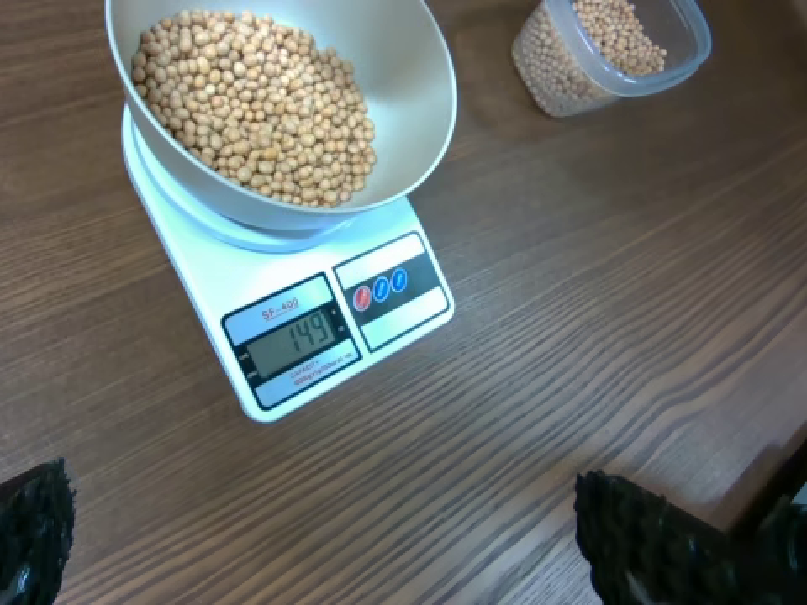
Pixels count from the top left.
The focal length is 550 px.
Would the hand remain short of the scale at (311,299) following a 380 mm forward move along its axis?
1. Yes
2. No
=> 2
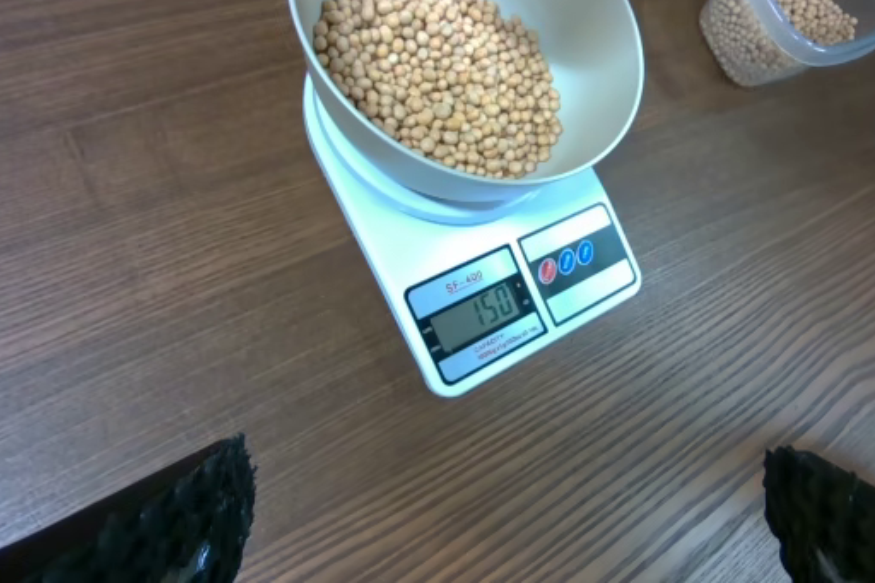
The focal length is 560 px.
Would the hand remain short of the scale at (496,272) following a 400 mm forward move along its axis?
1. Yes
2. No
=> 2
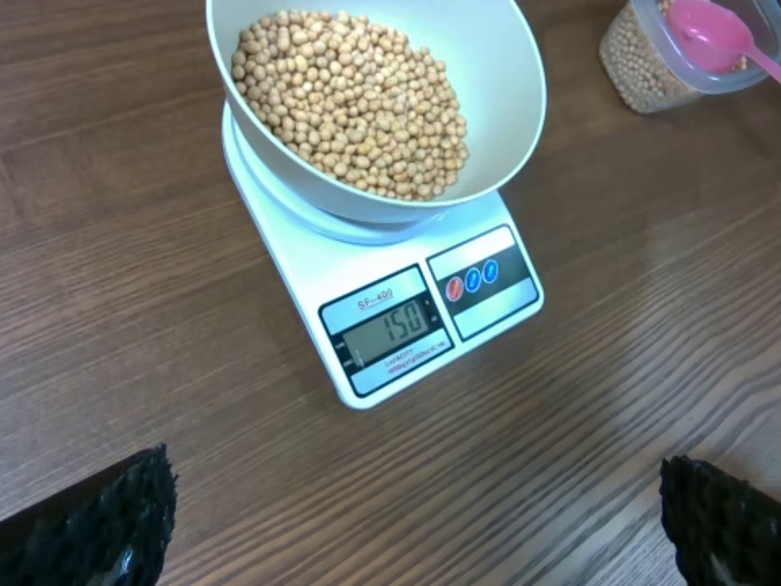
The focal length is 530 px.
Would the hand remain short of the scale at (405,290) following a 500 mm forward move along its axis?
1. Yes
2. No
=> 2
